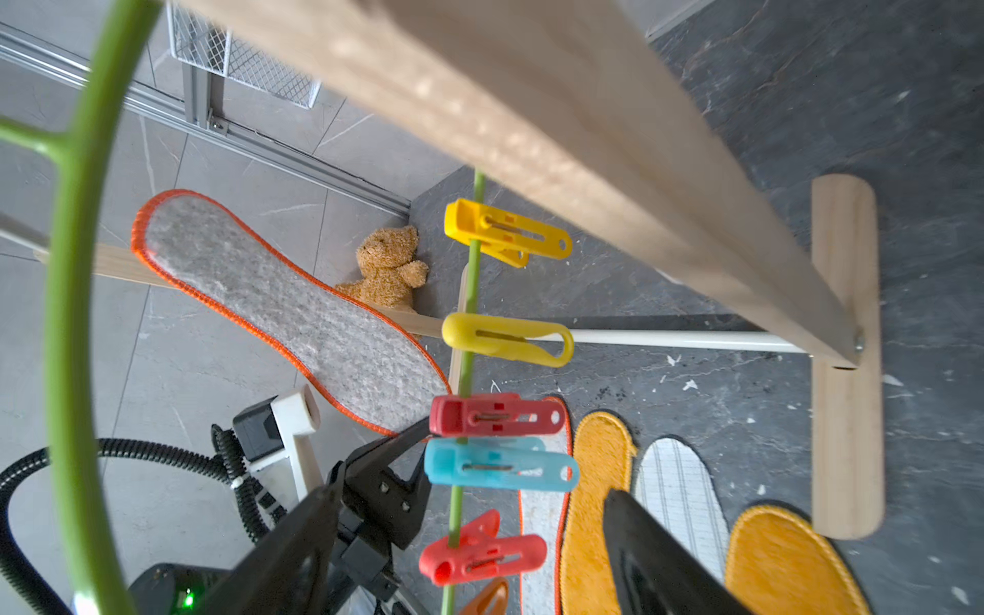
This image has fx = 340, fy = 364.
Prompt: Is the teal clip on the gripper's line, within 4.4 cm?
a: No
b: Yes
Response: b: Yes

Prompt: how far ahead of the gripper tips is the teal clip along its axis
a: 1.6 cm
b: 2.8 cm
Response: b: 2.8 cm

